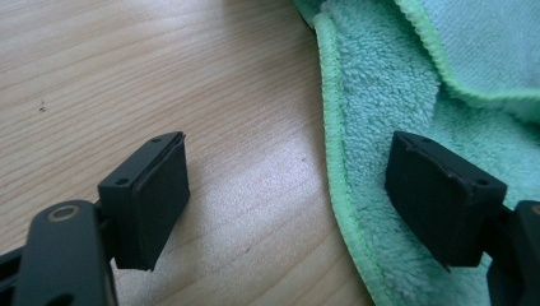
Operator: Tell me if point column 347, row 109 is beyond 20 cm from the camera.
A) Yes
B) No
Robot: B
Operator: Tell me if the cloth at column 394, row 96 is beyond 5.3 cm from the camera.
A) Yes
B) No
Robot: A
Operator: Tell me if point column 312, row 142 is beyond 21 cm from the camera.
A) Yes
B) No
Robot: B
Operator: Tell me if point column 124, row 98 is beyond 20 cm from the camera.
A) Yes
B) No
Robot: B
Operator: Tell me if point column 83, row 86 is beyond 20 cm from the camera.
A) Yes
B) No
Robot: B
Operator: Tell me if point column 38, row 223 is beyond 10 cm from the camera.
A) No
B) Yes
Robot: A
